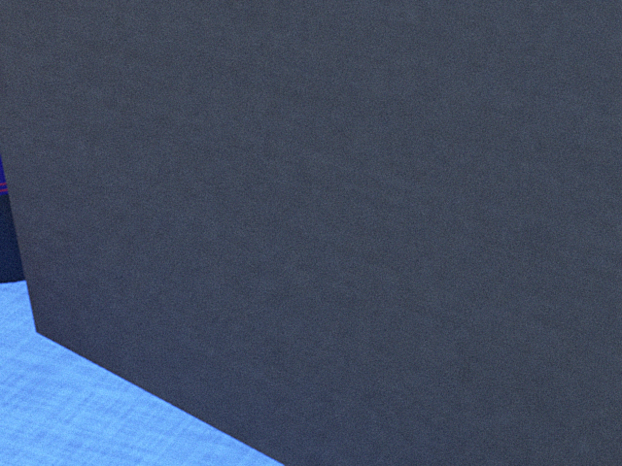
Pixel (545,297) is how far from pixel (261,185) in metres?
0.085 metres

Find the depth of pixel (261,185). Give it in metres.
0.278 metres

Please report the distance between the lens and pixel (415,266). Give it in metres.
0.252 metres

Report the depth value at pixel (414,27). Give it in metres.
0.225 metres

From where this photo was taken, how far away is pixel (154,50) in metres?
0.286 metres

